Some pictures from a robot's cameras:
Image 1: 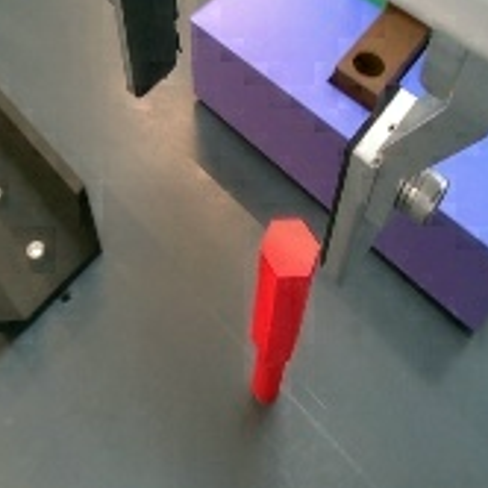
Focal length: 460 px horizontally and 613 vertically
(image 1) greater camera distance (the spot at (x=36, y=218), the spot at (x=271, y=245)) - The spot at (x=36, y=218).
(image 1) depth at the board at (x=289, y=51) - 30.1 centimeters.
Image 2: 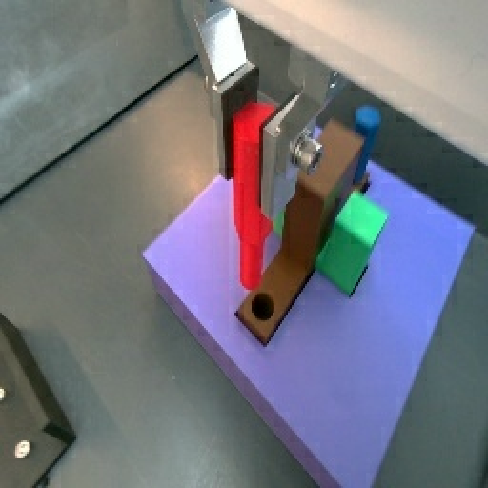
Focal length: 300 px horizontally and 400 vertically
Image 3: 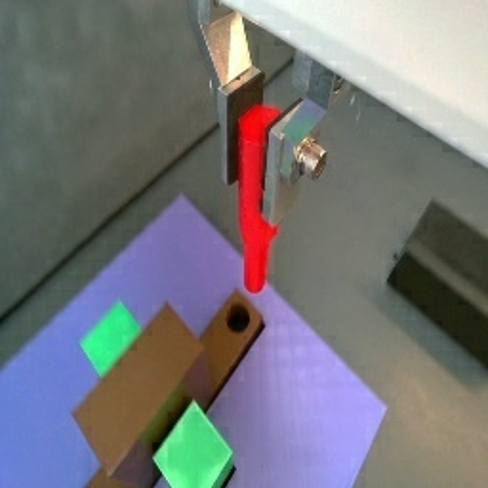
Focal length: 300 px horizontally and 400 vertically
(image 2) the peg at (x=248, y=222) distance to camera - 16.7 centimeters.
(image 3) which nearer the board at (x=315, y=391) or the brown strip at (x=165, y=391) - The brown strip.
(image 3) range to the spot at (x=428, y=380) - 28.2 centimeters.
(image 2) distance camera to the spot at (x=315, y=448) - 20.5 centimeters.
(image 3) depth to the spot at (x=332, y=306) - 31.4 centimeters.
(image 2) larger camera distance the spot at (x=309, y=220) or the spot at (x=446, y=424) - The spot at (x=446, y=424).
